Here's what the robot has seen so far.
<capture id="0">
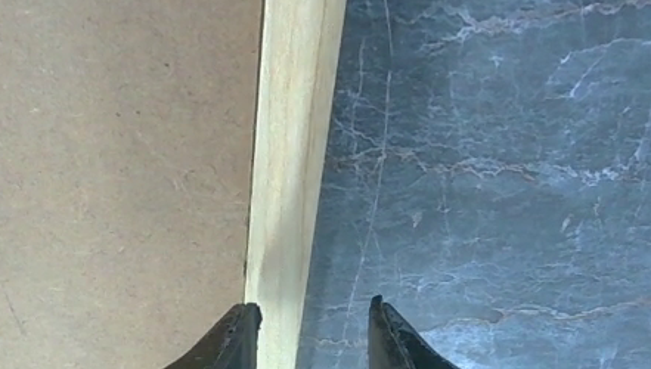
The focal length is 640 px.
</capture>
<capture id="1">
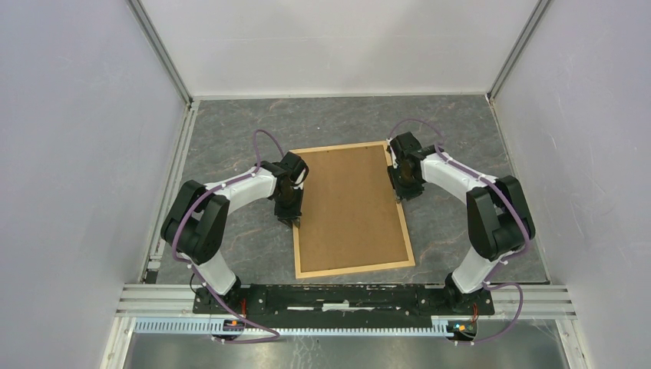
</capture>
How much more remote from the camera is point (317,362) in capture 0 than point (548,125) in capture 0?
approximately 3.8 cm

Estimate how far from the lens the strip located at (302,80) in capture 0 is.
approximately 13.3 cm

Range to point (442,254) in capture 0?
approximately 17.3 cm

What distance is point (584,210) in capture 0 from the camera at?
approximately 16.7 cm

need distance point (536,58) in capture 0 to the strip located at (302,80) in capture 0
approximately 5.4 cm

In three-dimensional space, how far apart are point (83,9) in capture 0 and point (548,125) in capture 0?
approximately 10.7 cm

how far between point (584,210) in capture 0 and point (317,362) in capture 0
approximately 8.8 cm

